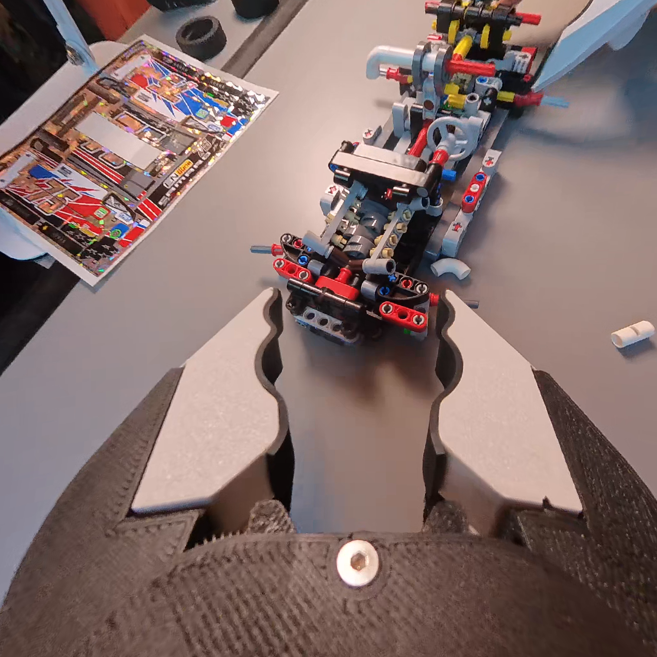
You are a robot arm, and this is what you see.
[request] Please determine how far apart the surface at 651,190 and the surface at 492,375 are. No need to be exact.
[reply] approx. 19 centimeters
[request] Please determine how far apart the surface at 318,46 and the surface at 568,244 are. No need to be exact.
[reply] approx. 27 centimeters
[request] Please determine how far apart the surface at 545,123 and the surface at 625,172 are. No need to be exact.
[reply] approx. 6 centimeters
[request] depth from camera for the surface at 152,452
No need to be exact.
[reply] approx. 7 centimeters
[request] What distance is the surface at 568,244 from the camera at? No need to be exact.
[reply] approx. 18 centimeters
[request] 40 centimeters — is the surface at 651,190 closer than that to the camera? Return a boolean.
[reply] true
